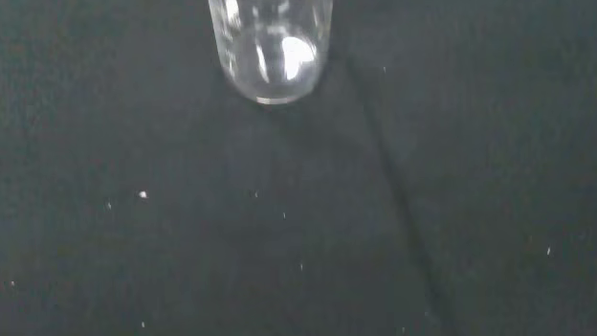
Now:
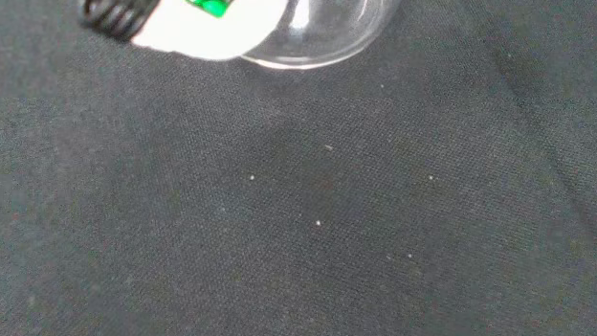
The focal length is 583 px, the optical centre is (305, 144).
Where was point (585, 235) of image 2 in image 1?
[408, 223]
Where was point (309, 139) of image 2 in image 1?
[282, 178]
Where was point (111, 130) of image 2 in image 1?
[194, 175]
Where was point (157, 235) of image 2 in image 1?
[214, 221]
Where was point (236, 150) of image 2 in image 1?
[249, 184]
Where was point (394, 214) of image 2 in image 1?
[319, 213]
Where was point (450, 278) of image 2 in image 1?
[340, 241]
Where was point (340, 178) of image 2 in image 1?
[295, 196]
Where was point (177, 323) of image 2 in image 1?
[222, 256]
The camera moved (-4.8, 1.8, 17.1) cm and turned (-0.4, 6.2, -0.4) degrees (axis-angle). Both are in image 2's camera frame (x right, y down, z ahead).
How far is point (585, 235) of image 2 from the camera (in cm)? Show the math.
Match in image 1: (408, 223)
Lens distortion: small
Corrected for the turn = (408, 223) rotated by (0.4, -6.2, 0.4) degrees = (343, 218)
Parallax in x = 343 - 585 = -242 px
Pixels from centre = 343 - 305 = 38 px
Depth = (focal length * move right - pixels from centre * move ahead) / parallax = (583 * (-4.8) - 38 * 17.1) / (-242) = (-2798.4 - 649.8) / (-242) = -3448.2 / (-242) = 14.2 cm
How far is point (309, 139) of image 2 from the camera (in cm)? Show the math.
Match in image 1: (282, 178)
Lens distortion: small
Corrected for the turn = (282, 178) rotated by (0.4, -6.2, 0.4) degrees = (218, 174)
Parallax in x = 218 - 309 = -91 px
Pixels from centre = 218 - 305 = -87 px
Depth = (focal length * move right - pixels from centre * move ahead) / parallax = (583 * (-4.8) - (-87) * 17.1) / (-91) = (-2798.4 - (-1487.7)) / (-91) = -1310.7 / (-91) = 14.4 cm
